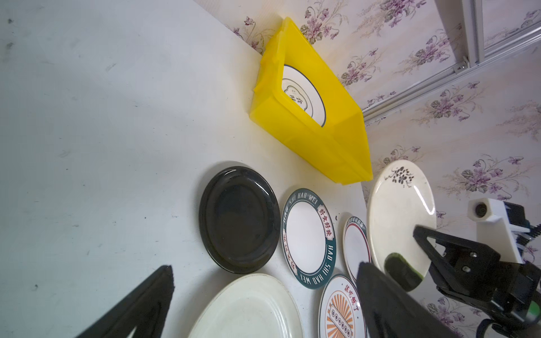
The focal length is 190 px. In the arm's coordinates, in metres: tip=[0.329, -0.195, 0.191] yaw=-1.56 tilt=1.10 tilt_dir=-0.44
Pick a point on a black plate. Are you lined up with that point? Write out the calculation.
Black plate: pixel (239, 210)
Going straight down, the gripper lands at: (161, 272)
Gap right in the picture ≈ 0.096 m
Gap up in the picture ≈ 0.081 m
Picture right, in the arm's axes = (cos(yaw), sin(yaw)) = (cos(-1.56), sin(-1.56)) = (0.011, -1.000)
Picture up, in the arm's axes = (-sin(yaw), cos(yaw)) = (1.000, 0.011)
Move = gap right · picture right + gap up · picture up = 0.096 · (0.011, -1.000) + 0.081 · (1.000, 0.011) = (0.082, -0.095) m
Target = tip + move = (0.329, -0.195) + (0.082, -0.095) = (0.411, -0.290) m
Length of the move = √(0.082² + (-0.095)²) = 0.125 m
Lined up (within 0.02 m)? 0.125 ≥ 0.02, so no
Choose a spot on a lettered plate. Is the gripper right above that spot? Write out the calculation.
Lettered plate: pixel (308, 240)
Going straight down, the gripper lands at: (161, 272)
Gap right in the picture ≈ 0.272 m
Gap up in the picture ≈ 0.052 m
Picture right, in the arm's axes = (cos(yaw), sin(yaw)) = (cos(-1.56), sin(-1.56)) = (0.011, -1.000)
Picture up, in the arm's axes = (-sin(yaw), cos(yaw)) = (1.000, 0.011)
Move = gap right · picture right + gap up · picture up = 0.272 · (0.011, -1.000) + 0.052 · (1.000, 0.011) = (0.055, -0.271) m
Target = tip + move = (0.329, -0.195) + (0.055, -0.271) = (0.384, -0.466) m
Length of the move = √(0.055² + (-0.271)²) = 0.277 m
Lined up (within 0.02 m)? 0.277 ≥ 0.02, so no
